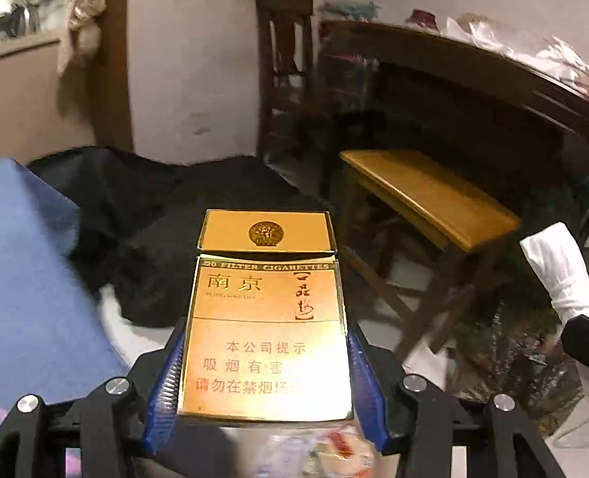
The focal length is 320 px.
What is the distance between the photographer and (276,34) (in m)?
1.295

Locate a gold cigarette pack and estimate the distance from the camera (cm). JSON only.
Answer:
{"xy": [266, 320], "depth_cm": 10.7}

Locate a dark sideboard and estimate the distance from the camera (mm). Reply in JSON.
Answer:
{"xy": [498, 80], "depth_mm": 425}

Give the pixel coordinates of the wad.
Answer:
[560, 272]

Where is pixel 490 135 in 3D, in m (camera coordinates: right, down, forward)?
(0.423, -0.221, 0.560)

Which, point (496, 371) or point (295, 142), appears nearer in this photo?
point (496, 371)

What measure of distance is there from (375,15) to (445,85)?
1236 mm

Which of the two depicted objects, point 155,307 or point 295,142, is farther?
point 295,142

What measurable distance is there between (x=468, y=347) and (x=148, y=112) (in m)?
1.287

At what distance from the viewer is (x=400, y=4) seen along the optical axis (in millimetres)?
1328

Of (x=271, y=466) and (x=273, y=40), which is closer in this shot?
(x=271, y=466)

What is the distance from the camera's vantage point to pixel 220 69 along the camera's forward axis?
119.6 cm

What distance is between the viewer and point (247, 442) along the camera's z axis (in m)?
0.450

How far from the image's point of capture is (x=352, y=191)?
0.701 meters

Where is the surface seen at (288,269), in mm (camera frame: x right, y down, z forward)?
(-2, 12, 121)

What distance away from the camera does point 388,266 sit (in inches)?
38.10

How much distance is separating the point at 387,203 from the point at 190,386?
22.82 inches

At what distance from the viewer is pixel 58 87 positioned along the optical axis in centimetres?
88.5

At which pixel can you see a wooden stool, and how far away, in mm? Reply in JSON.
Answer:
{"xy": [430, 200], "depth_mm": 547}

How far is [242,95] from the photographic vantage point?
53.73 inches

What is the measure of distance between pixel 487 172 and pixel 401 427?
0.748 meters
